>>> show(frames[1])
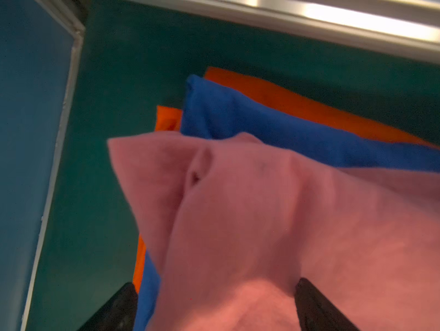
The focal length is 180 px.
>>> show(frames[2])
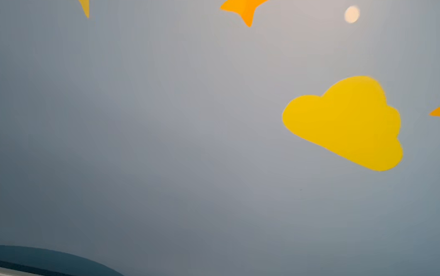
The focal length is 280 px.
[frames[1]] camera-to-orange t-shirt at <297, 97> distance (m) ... 0.17
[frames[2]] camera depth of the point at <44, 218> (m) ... 0.52
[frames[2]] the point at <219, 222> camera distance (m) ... 0.54
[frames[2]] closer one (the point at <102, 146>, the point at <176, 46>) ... point at <176, 46>
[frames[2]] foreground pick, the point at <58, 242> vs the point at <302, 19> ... point at <302, 19>
